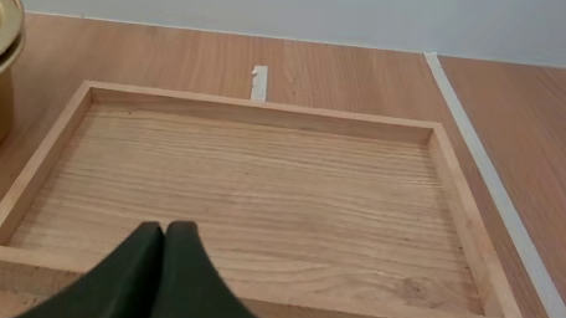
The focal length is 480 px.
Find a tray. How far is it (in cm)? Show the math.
Position in the image: (338, 219)
Opposite edges: (16, 179), (491, 247)
Apparent size = √((491 − 16)² + (247 − 179)²) = 480 px
Physical size ≈ 26.1 cm
Distance = focal length × physical size / apparent size = 480 × 26.1 / 480 = 26.1 cm
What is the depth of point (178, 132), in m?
0.338
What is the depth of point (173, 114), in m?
0.354
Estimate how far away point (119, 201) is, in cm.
28.3
